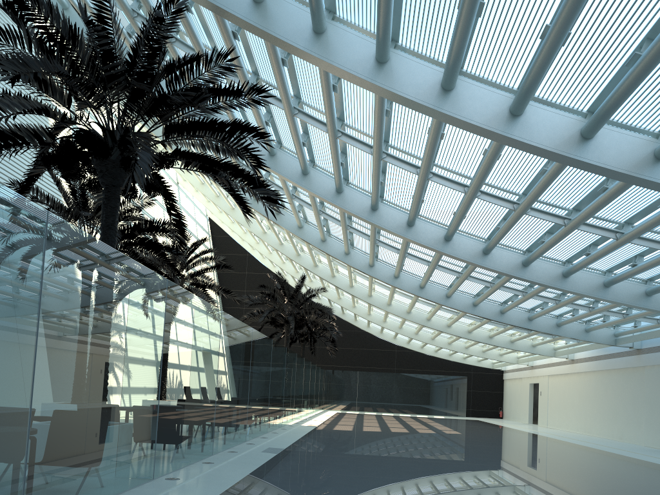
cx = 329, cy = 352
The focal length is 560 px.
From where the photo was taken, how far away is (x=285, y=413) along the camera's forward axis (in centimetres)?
1936

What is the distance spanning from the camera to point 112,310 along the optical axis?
5.92m

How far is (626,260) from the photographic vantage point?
12.2 meters

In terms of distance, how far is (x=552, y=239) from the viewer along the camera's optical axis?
438 inches

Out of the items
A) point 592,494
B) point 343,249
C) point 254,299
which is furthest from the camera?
point 254,299

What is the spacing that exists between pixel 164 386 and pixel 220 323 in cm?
290

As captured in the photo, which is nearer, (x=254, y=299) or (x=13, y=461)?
(x=13, y=461)

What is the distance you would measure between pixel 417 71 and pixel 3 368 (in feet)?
20.4

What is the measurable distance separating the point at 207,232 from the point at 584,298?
1107 inches

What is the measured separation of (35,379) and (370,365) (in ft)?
111

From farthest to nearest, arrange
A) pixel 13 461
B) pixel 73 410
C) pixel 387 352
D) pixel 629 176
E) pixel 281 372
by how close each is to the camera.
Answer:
pixel 387 352, pixel 281 372, pixel 629 176, pixel 73 410, pixel 13 461

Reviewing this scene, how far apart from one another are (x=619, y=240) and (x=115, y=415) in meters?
9.06

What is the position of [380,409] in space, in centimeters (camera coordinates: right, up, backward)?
(329, -374, -3654)

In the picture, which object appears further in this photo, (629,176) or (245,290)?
(245,290)

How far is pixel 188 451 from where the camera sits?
28.6 feet

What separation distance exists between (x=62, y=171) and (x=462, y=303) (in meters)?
14.1

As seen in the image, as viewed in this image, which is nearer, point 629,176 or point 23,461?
point 23,461

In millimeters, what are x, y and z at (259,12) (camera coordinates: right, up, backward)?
(-963, 4632, -7666)

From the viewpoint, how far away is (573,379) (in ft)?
81.8

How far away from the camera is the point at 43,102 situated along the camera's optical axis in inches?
723

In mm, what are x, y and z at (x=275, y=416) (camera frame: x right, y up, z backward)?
(-1659, -1949, -17122)

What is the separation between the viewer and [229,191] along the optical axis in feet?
31.3

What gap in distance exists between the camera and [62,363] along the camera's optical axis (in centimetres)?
499
